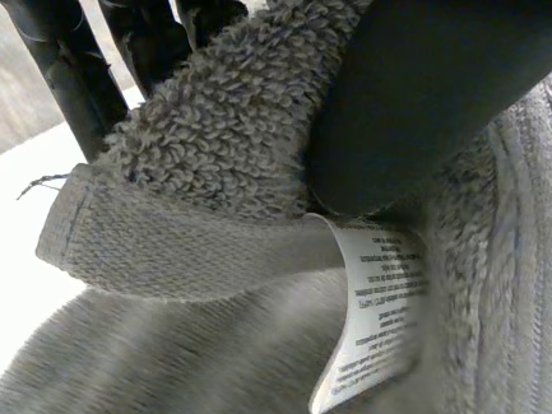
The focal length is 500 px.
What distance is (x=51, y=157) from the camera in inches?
23.59

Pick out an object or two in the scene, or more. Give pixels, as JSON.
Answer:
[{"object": "hem", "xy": [186, 247]}, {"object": "white care label", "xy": [370, 320]}]

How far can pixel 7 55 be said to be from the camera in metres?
0.628

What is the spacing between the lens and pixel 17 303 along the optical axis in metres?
0.377

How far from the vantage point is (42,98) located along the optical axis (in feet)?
2.192

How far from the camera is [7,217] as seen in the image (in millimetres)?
499

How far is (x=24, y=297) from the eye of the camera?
0.383 m

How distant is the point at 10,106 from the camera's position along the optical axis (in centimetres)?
64.3
